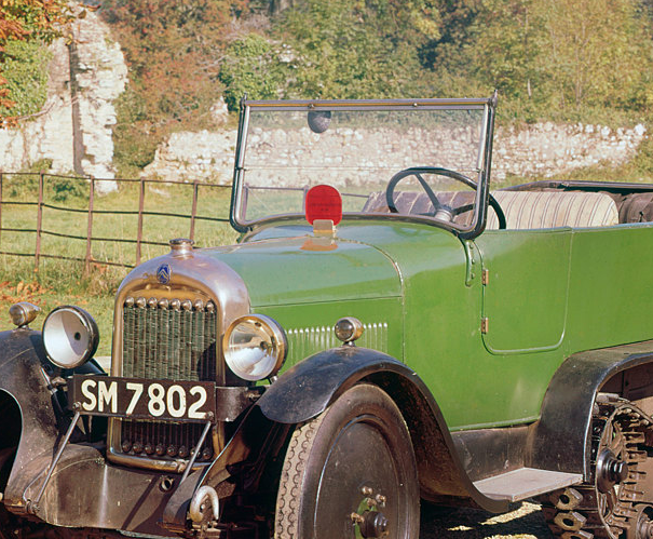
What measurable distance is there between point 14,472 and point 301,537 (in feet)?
3.86

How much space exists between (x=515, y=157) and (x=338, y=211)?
2475 centimetres

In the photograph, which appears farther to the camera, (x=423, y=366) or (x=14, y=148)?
(x=14, y=148)

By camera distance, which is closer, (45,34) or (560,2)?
(45,34)

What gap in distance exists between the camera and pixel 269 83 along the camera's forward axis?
34.1 metres

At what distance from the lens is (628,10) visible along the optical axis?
1574 inches

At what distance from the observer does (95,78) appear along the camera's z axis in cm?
2840

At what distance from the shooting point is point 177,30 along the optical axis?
119 feet

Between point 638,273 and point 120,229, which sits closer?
point 638,273

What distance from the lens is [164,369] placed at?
4.52 m

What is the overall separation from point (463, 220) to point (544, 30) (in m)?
29.9

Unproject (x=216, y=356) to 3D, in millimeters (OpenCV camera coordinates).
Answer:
(-396, 315, 4414)

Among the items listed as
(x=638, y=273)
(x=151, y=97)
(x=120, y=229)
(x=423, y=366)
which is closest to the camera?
(x=423, y=366)

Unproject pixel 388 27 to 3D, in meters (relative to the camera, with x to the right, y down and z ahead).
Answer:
(2.10, -8.24, 41.67)

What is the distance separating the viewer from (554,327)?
5.57 m

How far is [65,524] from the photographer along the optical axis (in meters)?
4.40

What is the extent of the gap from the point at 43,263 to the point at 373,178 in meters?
11.2

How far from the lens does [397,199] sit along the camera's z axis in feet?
18.2

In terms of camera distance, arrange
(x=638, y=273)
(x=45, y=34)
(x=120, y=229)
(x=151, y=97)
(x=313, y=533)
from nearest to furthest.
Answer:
1. (x=313, y=533)
2. (x=638, y=273)
3. (x=45, y=34)
4. (x=120, y=229)
5. (x=151, y=97)

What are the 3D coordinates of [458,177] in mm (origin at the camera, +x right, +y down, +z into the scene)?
(588, -410, 5432)

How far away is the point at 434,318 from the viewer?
16.5 ft

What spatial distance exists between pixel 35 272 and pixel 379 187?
34.1 feet

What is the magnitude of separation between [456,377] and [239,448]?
1.21 metres
